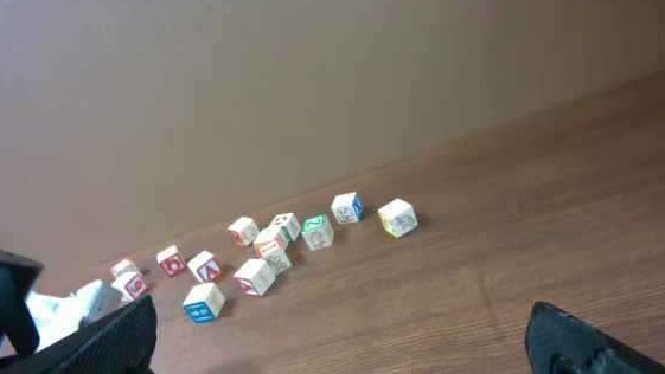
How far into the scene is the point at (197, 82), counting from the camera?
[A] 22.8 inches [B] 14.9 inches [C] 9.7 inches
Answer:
[A]
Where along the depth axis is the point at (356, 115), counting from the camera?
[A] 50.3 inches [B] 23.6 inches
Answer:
[B]
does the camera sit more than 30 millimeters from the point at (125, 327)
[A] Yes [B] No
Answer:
[A]
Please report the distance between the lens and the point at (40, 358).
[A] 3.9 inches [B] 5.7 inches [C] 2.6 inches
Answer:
[C]
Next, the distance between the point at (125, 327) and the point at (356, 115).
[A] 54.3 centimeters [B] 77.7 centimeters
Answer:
[A]
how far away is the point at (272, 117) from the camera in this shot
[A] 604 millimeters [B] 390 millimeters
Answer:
[A]
